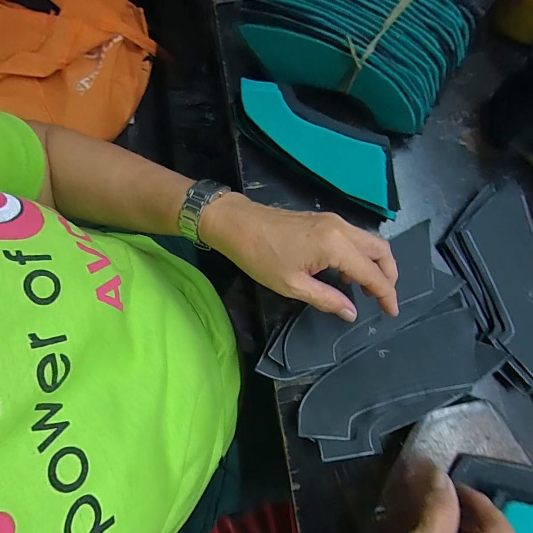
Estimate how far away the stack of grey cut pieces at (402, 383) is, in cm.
29.3
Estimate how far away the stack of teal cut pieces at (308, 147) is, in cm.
32.3
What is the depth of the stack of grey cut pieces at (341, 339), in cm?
30.7
